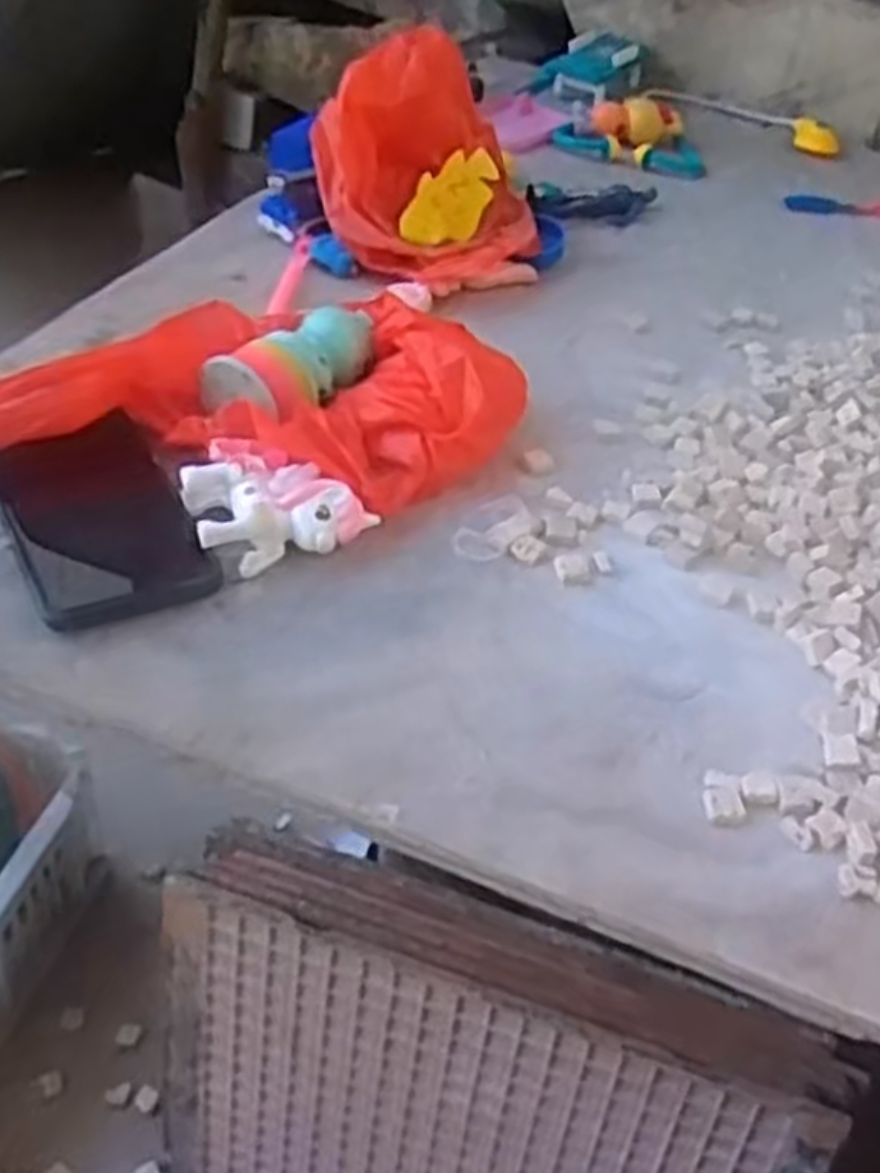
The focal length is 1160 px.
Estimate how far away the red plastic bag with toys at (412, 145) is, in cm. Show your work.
Edges: (385, 37), (496, 287)
True size ≈ 20.0 cm
Apparent size = √((496 − 385)² + (287 − 37)²) = 274 px
Distance = focal length × true size / apparent size = 1160 × 20.0 / 274 = 84.7 cm
